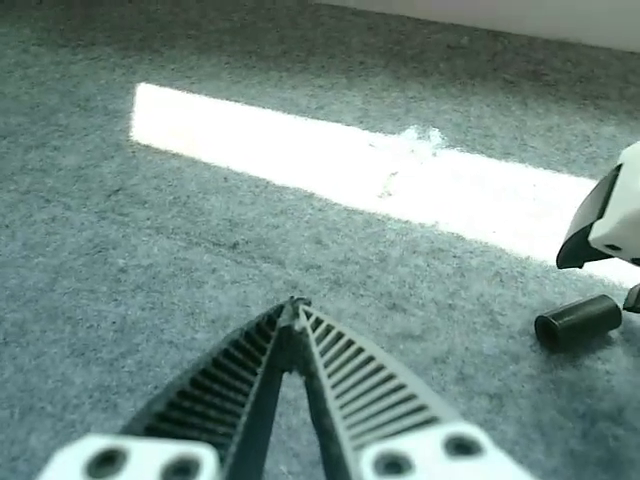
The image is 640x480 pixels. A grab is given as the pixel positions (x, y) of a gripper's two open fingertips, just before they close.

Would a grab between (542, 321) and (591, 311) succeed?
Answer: No

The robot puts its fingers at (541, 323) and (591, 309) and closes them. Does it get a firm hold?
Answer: No

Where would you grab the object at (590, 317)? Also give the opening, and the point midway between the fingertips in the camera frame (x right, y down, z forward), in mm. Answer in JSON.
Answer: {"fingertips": [[549, 292], [601, 364]], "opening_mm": 40, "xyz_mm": [121, 42, 216]}

